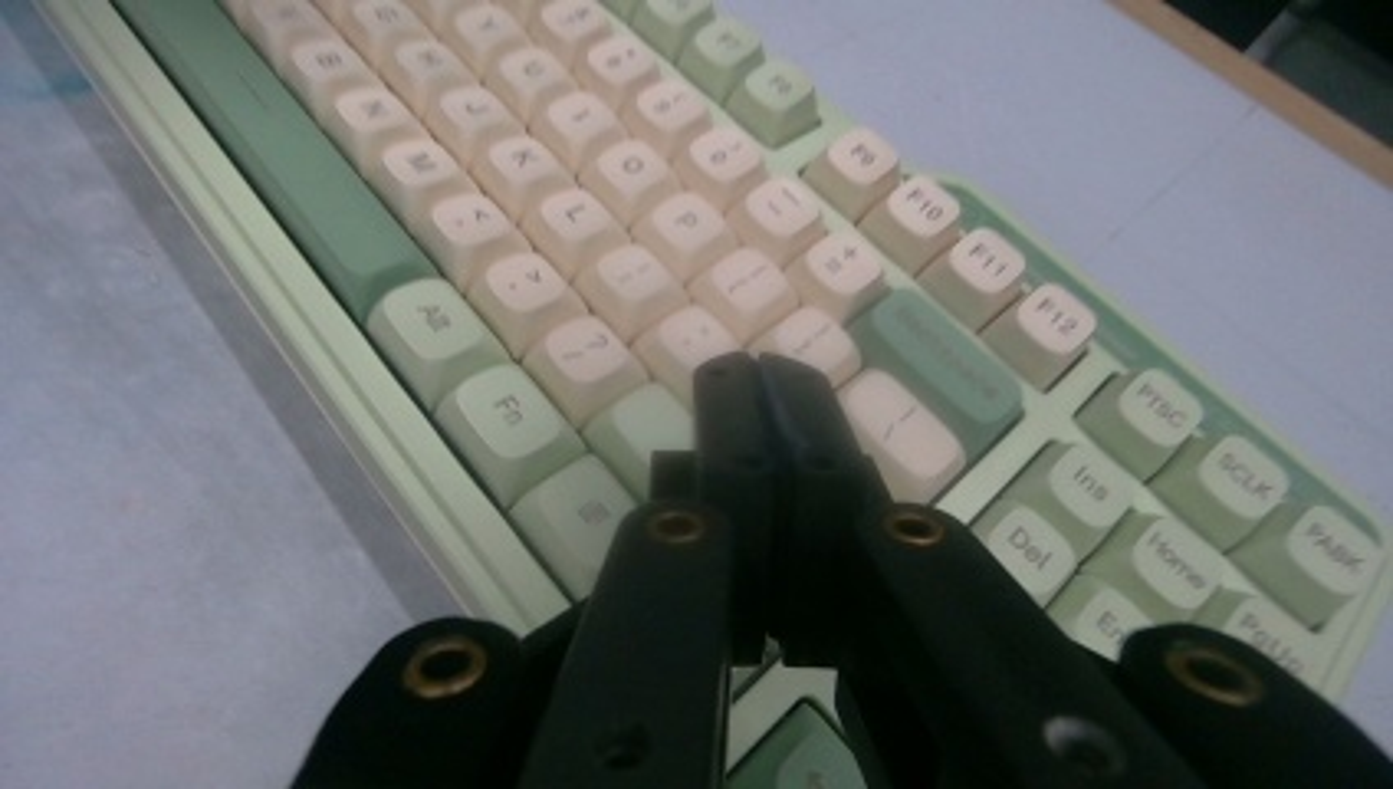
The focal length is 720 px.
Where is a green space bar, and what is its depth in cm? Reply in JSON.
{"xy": [346, 231], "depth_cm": 13.7}
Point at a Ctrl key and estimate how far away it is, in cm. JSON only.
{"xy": [790, 757], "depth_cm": 10.4}
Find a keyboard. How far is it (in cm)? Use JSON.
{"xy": [540, 198], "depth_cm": 15.1}
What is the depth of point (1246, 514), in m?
0.13
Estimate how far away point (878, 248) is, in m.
0.16
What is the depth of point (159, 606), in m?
0.12
